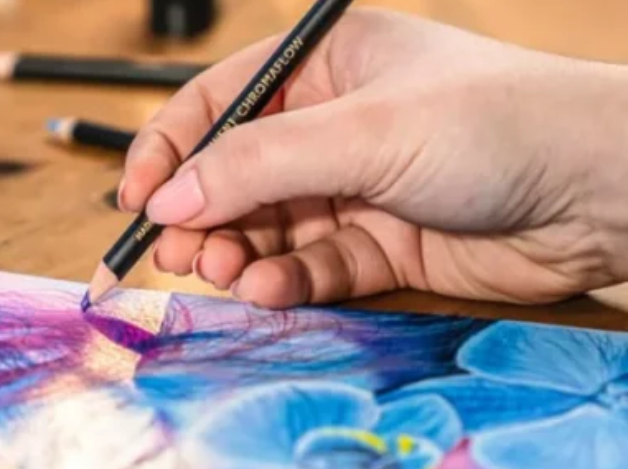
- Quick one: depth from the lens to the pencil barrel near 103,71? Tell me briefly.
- Close to 928 millimetres.
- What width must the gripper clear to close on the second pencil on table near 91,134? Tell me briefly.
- 8 millimetres wide.
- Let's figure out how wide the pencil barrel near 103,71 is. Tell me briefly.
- Just about 9 millimetres.
